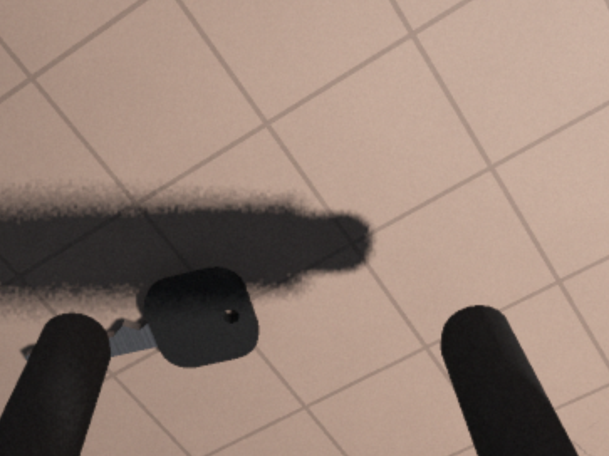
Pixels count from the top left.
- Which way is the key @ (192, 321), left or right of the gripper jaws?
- left
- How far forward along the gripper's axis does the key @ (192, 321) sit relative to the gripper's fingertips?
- 3.4 centimetres
